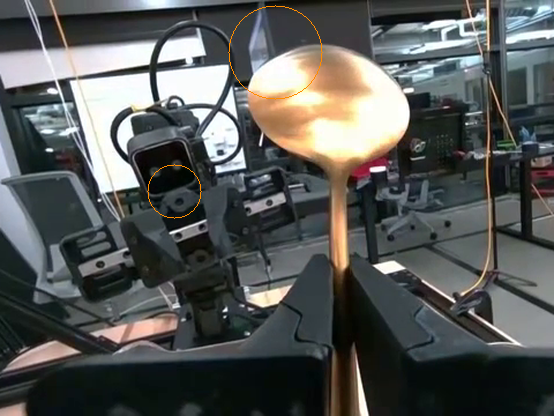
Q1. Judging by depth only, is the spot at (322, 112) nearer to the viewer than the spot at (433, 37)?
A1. yes

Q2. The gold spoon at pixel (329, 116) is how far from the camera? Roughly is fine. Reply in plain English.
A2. The z-distance from the camera to the gold spoon at pixel (329, 116) is 11 centimetres.

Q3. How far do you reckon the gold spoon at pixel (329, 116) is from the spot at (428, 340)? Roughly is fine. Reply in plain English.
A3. Straight-line distance, the gold spoon at pixel (329, 116) to the spot at (428, 340): 7 centimetres.

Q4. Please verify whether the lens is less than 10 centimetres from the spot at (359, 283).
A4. yes

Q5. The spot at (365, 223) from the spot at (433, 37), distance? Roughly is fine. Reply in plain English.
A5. A string stretched from the spot at (365, 223) to the spot at (433, 37) would measure 219 centimetres.

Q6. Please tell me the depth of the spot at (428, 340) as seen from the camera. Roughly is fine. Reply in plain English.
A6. The distance from the camera to the spot at (428, 340) comes out to 6 centimetres.

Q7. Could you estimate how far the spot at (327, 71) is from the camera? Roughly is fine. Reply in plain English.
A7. The photo places the spot at (327, 71) at a depth of 12 centimetres.

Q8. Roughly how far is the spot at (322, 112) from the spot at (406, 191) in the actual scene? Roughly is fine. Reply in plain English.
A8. In the real scene, the spot at (322, 112) and the spot at (406, 191) are separated by 348 centimetres, point to point.

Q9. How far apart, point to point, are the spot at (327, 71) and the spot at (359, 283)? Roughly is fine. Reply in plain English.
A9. Measured point to point, the spot at (327, 71) and the spot at (359, 283) are 7 centimetres apart.

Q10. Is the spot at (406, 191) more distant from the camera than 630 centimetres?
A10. no

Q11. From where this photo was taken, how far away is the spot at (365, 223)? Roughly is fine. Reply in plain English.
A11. In this image, the depth of the spot at (365, 223) is roughly 270 centimetres.

